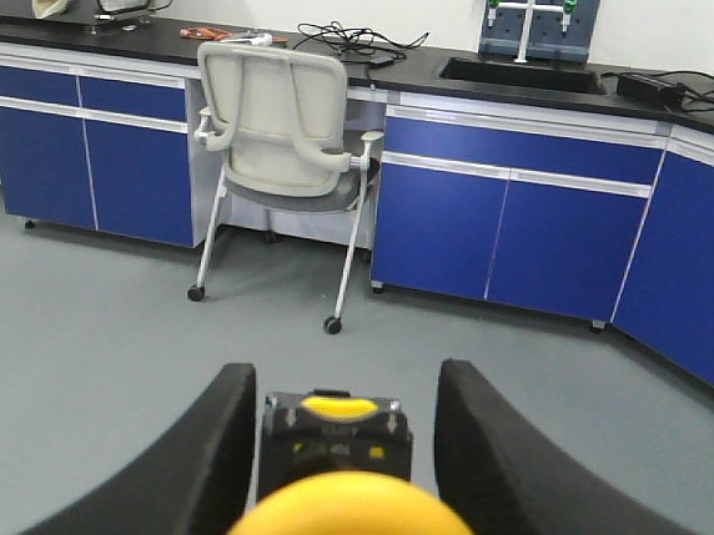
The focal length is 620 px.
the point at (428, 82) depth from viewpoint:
1.83m
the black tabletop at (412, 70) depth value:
1.99m
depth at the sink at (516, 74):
2.21m
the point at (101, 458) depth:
1.45m
